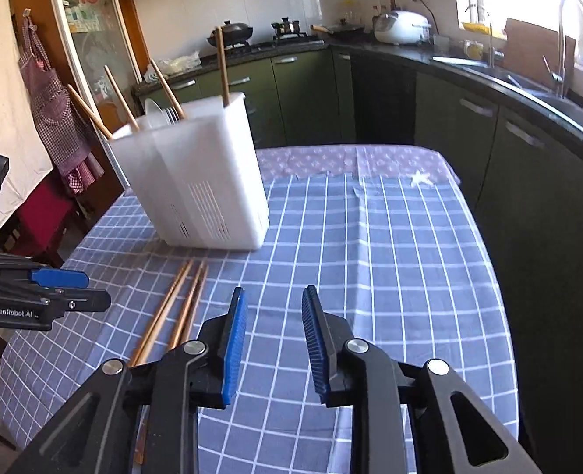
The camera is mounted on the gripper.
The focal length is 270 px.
Query: When you look at this picture and think about how far things are from the camera, which would you say is nearer, the point at (371, 309) or the point at (282, 117)? Tell me briefly.
Result: It's the point at (371, 309).
Query: If I'm looking through this camera, how far away is the point at (404, 45)? Answer in inches. Tell me briefly.
Result: The point at (404, 45) sits about 43.6 inches away.
Query: Compare the point at (103, 297) with the point at (199, 260): which one is closer to the camera? Tell me briefly.
Result: The point at (103, 297).
Query: How distant is the point at (282, 117) from the point at (484, 151)? Answer in inches. Tell me briefly.
Result: About 54.4 inches.
